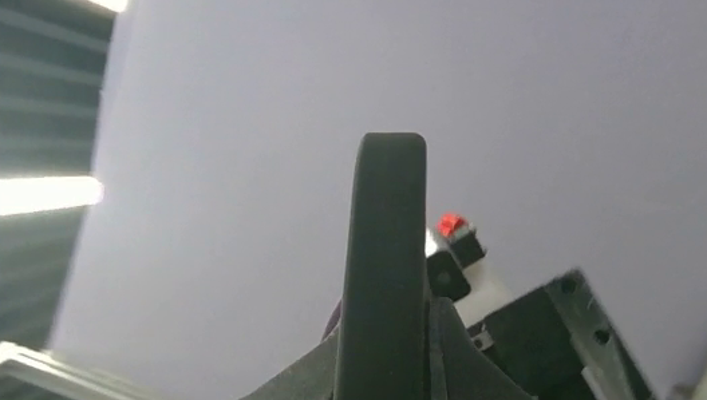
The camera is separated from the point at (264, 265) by 82.7 centimeters.
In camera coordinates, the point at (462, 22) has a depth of 72.8 centimeters.
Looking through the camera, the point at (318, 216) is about 80.1 centimeters away.
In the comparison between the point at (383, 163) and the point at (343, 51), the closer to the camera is the point at (383, 163).
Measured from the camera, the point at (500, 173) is 74.2 centimeters away.
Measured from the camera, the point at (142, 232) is 86.1 centimeters away.
